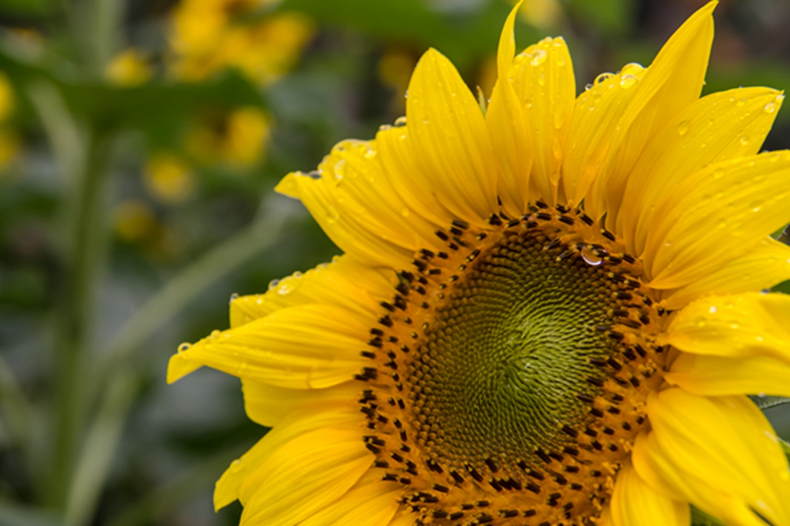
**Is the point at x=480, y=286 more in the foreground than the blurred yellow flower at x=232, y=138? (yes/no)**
Yes.

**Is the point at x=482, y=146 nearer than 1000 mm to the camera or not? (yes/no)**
Yes.

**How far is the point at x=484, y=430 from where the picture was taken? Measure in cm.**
About 48.2 cm.

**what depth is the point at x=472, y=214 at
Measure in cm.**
About 50.2 cm.

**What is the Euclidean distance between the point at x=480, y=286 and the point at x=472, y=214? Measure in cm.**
About 3.0 cm.

